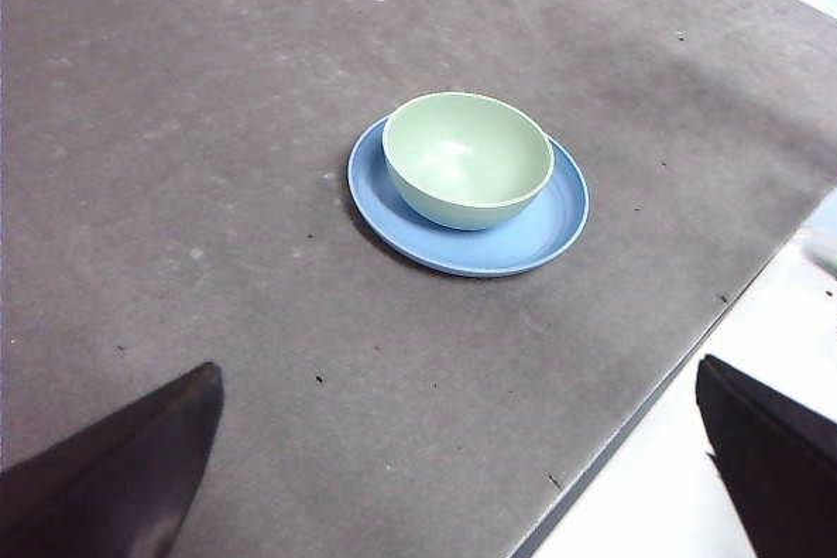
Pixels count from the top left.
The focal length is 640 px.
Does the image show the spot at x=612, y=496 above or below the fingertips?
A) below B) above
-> A
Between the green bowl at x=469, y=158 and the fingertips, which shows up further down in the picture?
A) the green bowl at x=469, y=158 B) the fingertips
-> B
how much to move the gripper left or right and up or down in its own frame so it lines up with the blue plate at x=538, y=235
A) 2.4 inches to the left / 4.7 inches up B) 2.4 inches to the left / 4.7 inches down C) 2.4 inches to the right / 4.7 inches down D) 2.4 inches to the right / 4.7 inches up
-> C
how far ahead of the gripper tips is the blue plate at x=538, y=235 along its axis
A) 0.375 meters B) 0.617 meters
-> A
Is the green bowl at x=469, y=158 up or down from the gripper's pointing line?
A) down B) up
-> A
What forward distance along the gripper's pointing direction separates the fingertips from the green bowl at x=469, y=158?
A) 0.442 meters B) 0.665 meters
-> A
